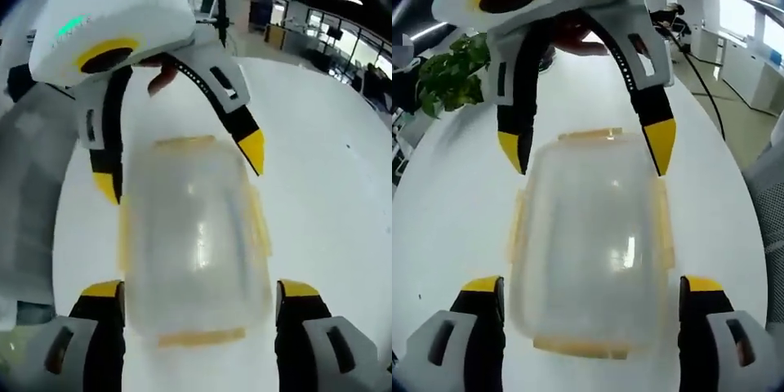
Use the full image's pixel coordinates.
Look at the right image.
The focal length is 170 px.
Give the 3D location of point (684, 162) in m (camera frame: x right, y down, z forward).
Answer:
(0.129, -0.047, 0.206)

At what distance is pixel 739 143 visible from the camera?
1.076 m

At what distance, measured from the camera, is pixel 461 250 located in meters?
0.222

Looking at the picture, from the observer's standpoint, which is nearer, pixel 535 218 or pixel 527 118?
pixel 527 118

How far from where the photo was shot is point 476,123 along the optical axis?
41.5cm

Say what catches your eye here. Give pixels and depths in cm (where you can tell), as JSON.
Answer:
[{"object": "table", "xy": [449, 221]}, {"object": "food container", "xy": [591, 245], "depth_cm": 18.3}]

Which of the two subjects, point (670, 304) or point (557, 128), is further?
point (557, 128)

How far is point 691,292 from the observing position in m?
0.072

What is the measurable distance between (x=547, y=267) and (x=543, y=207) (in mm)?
77

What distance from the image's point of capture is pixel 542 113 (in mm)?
328

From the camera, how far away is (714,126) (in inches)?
8.91

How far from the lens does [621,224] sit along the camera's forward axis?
0.187m

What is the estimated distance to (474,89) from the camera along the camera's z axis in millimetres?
349

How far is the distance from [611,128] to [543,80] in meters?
0.346

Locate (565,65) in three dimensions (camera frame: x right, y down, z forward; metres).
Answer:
(-0.086, -0.442, 0.464)

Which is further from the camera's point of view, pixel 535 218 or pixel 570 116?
pixel 570 116

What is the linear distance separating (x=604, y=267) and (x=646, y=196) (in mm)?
94

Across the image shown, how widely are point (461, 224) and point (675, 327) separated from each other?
1.148 feet
